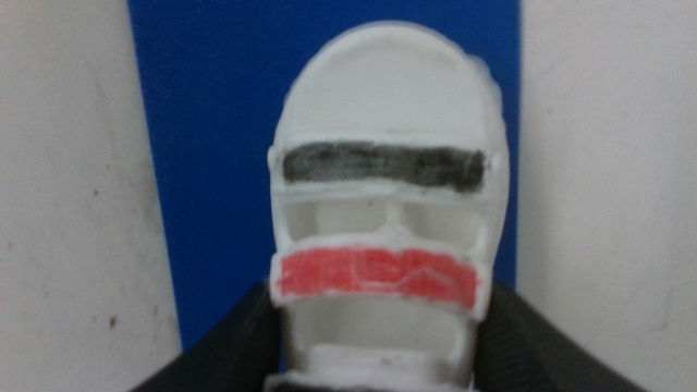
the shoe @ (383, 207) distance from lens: 9.9 centimeters
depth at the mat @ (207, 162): 14.3 centimeters
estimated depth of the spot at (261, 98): 14.0 centimeters
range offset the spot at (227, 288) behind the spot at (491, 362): 4.5 centimeters
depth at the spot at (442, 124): 10.0 centimeters
